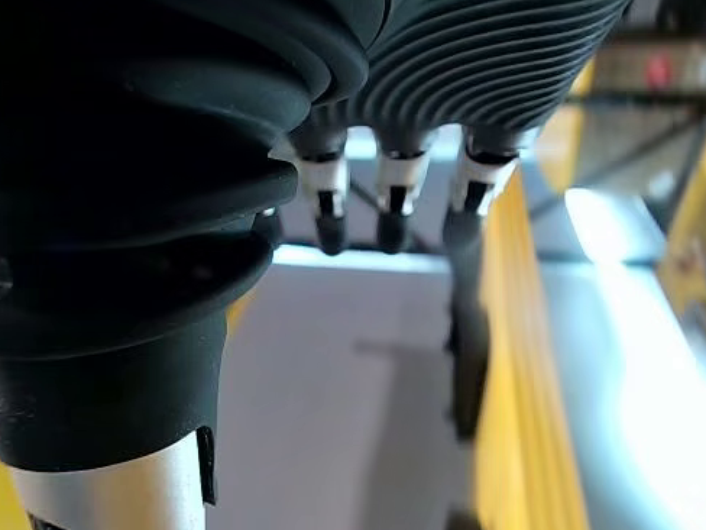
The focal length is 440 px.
Determine the additional camera distance of pixel (682, 83) over pixel (52, 352). I need it in centimetres. -> 130.7 centimetres
From pixel (52, 352), how far is pixel (499, 226) in centimetres? -> 68.6 centimetres
Along the viewing direction, how far away is pixel (365, 91) in centimetres? -> 8.8 centimetres
Depth reading at pixel (525, 133) in centimetres? -> 10.7 centimetres
Let me know the depth of pixel (83, 436). I need it in centimetres. -> 5.9 centimetres
